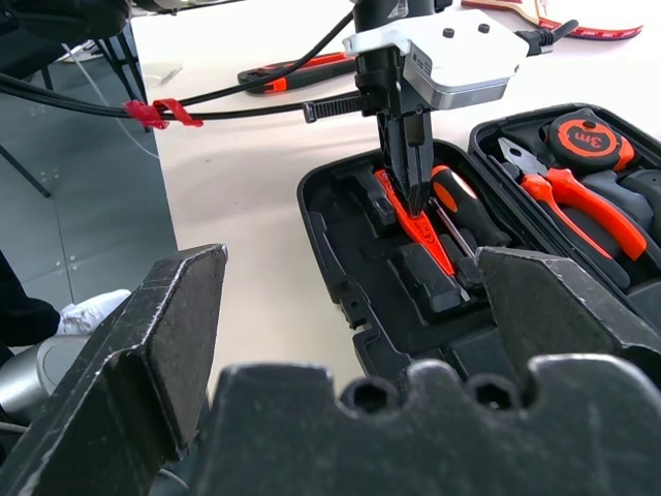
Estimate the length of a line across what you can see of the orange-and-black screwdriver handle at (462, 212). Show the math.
True size: about 2.3 cm
Edges: (452, 221), (479, 200)
Apparent size = sqrt((479 - 452)^2 + (221 - 200)^2) = 34 px
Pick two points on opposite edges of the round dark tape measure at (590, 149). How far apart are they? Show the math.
True size: about 5.8 cm
Edges: (555, 120), (614, 170)
Apparent size = sqrt((614 - 555)^2 + (170 - 120)^2) = 77 px
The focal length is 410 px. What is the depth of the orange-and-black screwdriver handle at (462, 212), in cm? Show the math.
Distance = focal length * true size / apparent size = 410 * 2.3 / 34 = 27.7 cm
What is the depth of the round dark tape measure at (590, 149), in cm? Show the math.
Distance = focal length * true size / apparent size = 410 * 5.8 / 77 = 30.9 cm
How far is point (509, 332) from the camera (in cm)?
8.8
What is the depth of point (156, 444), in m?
0.07
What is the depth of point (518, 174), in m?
0.29
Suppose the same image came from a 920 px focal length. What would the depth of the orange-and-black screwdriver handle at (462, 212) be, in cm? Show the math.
Distance = focal length * true size / apparent size = 920 * 2.3 / 34 = 62.2 cm
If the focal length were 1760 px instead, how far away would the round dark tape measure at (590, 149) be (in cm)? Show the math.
Distance = focal length * true size / apparent size = 1760 * 5.8 / 77 = 132.6 cm
